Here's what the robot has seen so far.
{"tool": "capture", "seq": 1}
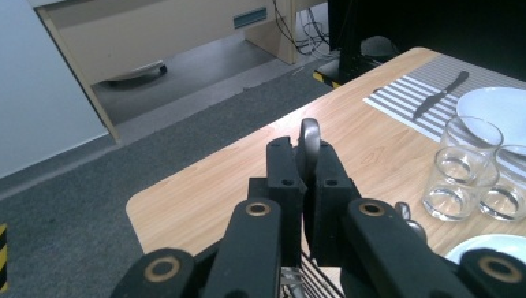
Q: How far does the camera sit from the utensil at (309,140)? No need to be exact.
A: 86 mm
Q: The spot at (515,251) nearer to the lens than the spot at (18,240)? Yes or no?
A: Yes
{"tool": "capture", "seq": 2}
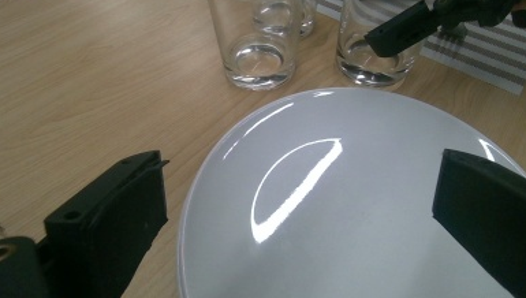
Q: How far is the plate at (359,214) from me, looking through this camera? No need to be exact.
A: 179 mm
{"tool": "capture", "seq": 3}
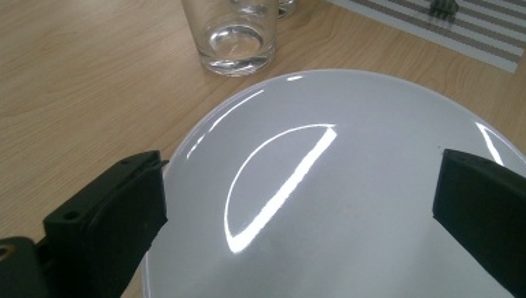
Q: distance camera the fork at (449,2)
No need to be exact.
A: 280 mm
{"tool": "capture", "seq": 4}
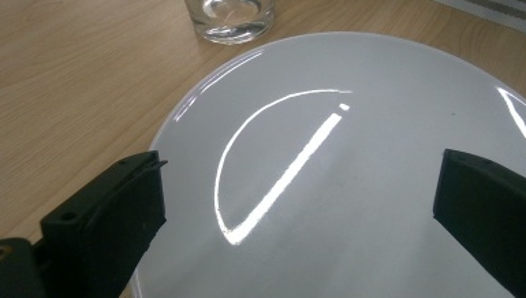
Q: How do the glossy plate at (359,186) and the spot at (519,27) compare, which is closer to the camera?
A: The glossy plate at (359,186)
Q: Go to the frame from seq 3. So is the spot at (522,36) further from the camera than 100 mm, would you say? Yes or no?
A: Yes
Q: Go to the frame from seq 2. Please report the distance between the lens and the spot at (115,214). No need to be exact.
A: 65 mm
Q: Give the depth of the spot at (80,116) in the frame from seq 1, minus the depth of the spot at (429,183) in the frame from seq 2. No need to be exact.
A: 1190 mm
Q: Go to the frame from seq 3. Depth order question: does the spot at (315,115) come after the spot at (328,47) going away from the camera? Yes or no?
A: No
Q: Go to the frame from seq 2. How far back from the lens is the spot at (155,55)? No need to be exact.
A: 284 mm
